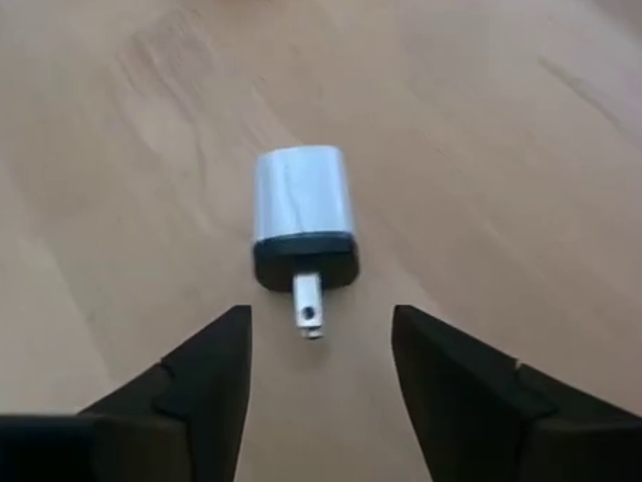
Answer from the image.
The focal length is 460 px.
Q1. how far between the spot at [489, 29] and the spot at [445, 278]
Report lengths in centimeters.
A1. Going straight from the spot at [489, 29] to the spot at [445, 278] covers 10.8 cm.

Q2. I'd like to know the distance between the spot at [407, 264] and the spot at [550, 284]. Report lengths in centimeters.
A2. A string stretched from the spot at [407, 264] to the spot at [550, 284] would measure 4.3 cm.

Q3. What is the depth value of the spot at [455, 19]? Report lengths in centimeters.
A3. Along the camera's viewing axis, the spot at [455, 19] is 19.2 cm out.

